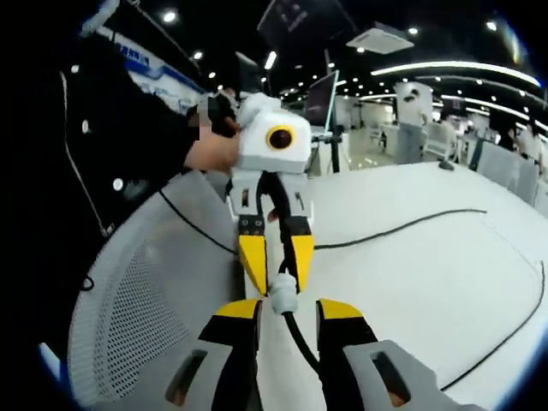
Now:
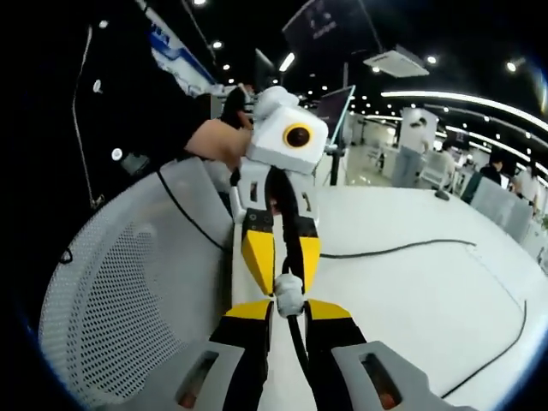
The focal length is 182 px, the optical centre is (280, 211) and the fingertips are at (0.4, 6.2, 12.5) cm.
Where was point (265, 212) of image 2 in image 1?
[257, 217]
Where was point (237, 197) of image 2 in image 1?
[230, 205]
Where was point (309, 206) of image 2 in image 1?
[302, 205]
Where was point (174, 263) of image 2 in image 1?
[186, 272]
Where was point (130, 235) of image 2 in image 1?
[143, 255]
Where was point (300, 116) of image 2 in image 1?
[279, 119]
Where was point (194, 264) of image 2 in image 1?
[206, 270]
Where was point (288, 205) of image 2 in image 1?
[281, 207]
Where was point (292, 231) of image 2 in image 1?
[286, 231]
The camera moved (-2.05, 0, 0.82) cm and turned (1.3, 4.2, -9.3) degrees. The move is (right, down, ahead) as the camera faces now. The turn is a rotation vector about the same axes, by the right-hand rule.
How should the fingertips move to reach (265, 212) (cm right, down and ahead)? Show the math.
Same point in image 1: (257, 217)
Lens distortion: small
Corrected for the turn = (257, 217) rotated by (-1.3, -4.2, 9.3) degrees = (242, 216)
Disparity in x = 242 − 265 = -23 px
Pixels from centre = 242 − 280 = -38 px
Depth = (focal length × move right − pixels from centre × move ahead) / disparity = (182 × (-2.05) − (-38) × 0.82) / (-23) = (-373.1 − (-31.16)) / (-23) = -341.94 / (-23) = 14.9 cm
Right of the camera = (x − centre x) × depth / focal length = (265 − 280) × 14.9 / 182 = -1.2 cm
Down from the camera = (y − centre y) × depth / focal length = (212 − 211) × 14.9 / 182 = 0.1 cm
From the fingertips = (right, down, depth) − fingertips = (-1.2, 0.1, 14.9) − (0.4, 6.2, 12.5) = (-1.6, -6.1, 2.4) cm
Between the fingers? no
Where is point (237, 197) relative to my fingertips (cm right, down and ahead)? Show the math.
Same point in image 1: (230, 205)
Lens distortion: small
Corrected for the turn = (230, 205) rotated by (-1.3, -4.2, 9.3) degrees = (217, 200)
Disparity in x = 217 − 237 = -20 px
Pixels from centre = 217 − 280 = -63 px
Depth = (focal length × move right − pixels from centre × move ahead) / disparity = (182 × (-2.05) − (-63) × 0.82) / (-20) = (-373.1 − (-51.66)) / (-20) = -321.44 / (-20) = 16.1 cm
Right of the camera = (x − centre x) × depth / focal length = (237 − 280) × 16.1 / 182 = -3.8 cm
Down from the camera = (y − centre y) × depth / focal length = (197 − 211) × 16.1 / 182 = -1.2 cm
From the fingertips = (right, down, depth) − fingertips = (-3.8, -1.2, 16.1) − (0.4, 6.2, 12.5) = (-4.2, -7.4, 3.6) cm
Between the fingers? no
